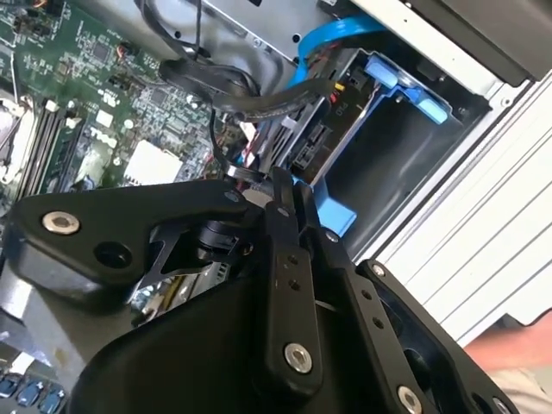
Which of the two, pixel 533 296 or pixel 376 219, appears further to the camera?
pixel 533 296

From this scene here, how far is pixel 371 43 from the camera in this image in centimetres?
16.6

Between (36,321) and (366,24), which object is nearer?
(36,321)

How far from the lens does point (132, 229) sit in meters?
0.08

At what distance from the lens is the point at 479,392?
0.08 m

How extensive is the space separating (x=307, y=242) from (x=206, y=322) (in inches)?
2.40

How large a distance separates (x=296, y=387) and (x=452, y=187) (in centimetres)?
34.4

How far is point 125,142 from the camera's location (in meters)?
0.33

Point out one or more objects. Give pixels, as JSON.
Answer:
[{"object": "blue cable", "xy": [332, 35]}]

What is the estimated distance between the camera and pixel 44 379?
32.0 cm

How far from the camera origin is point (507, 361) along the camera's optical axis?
54.4 cm

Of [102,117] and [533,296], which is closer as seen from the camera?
[102,117]

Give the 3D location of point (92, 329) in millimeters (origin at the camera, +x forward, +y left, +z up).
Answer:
(66, 36, -24)

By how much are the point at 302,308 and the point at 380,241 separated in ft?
0.42

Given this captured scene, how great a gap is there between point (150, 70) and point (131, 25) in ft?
0.14

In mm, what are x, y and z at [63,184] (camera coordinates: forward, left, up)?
(345, 215, 22)

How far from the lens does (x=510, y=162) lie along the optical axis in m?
0.33

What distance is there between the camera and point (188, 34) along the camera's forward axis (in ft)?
0.98
